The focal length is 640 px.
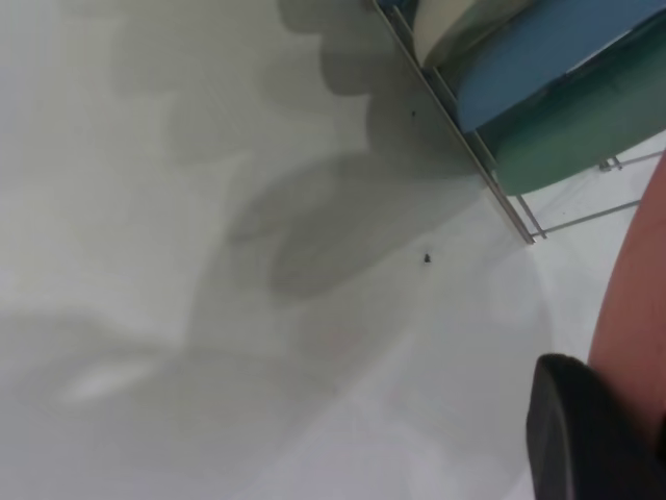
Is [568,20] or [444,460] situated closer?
[568,20]

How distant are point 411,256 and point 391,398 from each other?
69mm

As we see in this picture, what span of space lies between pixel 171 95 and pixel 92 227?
65 mm

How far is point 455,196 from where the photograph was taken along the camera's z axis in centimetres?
33.1

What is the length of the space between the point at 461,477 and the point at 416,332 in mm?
72

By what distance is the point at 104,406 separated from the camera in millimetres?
237

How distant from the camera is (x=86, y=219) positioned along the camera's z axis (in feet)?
0.801

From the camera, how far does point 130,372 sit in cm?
24.3

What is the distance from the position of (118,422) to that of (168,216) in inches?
3.21

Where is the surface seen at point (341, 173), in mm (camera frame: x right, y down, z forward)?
(1, -39, 301)

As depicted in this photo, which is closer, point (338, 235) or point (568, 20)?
point (568, 20)

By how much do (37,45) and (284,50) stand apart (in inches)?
4.09

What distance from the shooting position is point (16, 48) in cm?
24.2

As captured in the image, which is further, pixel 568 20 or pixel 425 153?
pixel 425 153

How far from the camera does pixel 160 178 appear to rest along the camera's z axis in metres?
0.260

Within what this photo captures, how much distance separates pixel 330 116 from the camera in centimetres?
30.2

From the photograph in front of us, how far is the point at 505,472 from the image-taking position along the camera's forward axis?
319 millimetres

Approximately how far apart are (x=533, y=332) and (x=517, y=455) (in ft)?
0.210

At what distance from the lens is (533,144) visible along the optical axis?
25.9 centimetres

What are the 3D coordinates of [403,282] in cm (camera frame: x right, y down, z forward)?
(3.1, 1.3, 30.8)

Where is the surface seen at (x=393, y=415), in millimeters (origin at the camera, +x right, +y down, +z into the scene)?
(25, 73, 294)
